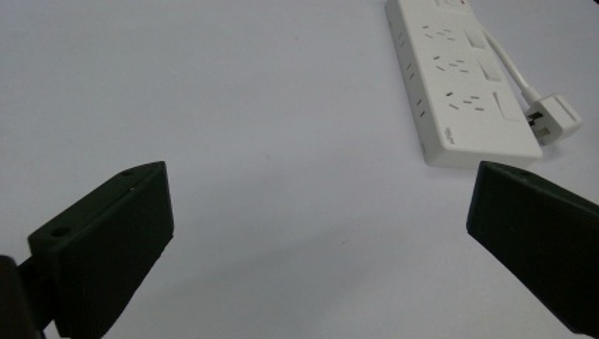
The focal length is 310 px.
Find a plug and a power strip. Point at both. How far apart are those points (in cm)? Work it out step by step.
Plug: pixel (554, 119), depth ≈ 24.9 cm
Power strip: pixel (472, 127), depth ≈ 23.6 cm
Gap in the image plane ≈ 7.6 cm
Depth gap = 24.9 − 23.6 = 1.3 cm
Straight-line distance = √(gap in the image plane² + depth gap²) = √(7.6² + 1.3²) = 7.7 cm
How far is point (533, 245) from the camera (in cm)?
7.3
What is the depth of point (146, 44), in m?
0.260
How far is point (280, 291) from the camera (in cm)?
17.7
